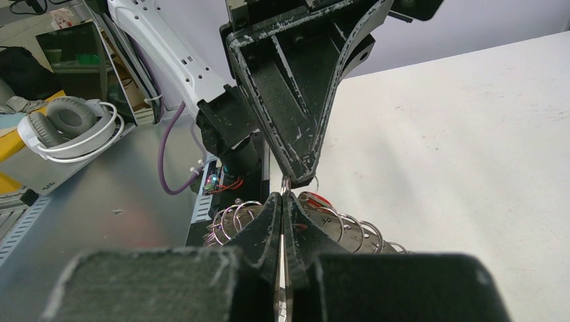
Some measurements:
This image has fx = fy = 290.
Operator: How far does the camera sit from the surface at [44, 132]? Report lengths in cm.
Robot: about 63.4cm
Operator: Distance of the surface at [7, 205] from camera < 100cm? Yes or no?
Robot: yes
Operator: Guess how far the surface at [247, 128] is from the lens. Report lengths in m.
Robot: about 0.437m
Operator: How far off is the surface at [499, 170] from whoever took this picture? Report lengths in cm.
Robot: about 39.6cm
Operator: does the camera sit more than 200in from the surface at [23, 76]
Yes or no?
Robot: no
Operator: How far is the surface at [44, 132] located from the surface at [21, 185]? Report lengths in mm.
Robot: about 124mm
